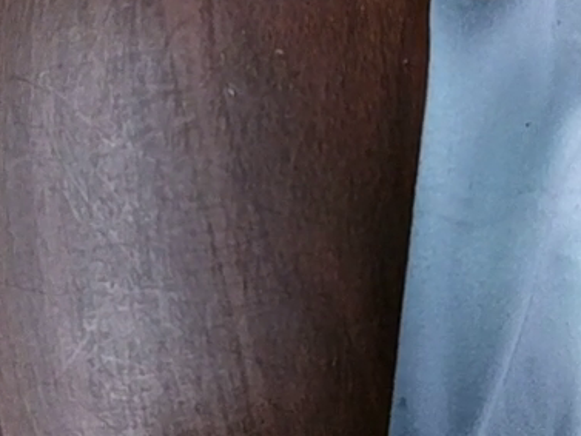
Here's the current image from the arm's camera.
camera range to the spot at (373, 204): 11 centimeters
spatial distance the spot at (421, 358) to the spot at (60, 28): 11 centimeters
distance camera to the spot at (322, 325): 10 centimeters
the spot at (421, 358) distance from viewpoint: 10 centimeters
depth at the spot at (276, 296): 10 centimeters
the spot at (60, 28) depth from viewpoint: 11 centimeters
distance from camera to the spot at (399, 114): 11 centimeters
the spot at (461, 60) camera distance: 11 centimeters
